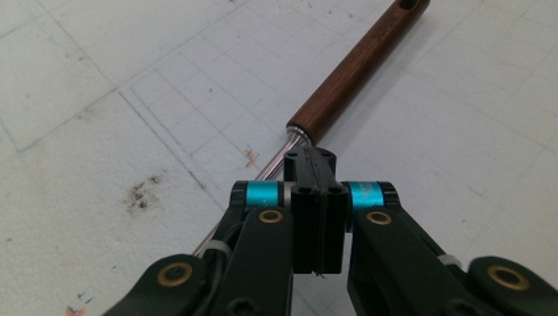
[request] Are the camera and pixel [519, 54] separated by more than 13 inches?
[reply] Nope.
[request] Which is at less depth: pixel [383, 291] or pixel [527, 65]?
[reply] pixel [383, 291]
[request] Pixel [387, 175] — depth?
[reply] About 5.1 inches from the camera.
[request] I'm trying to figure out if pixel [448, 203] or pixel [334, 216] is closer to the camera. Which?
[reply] Pixel [334, 216], by the look of it.
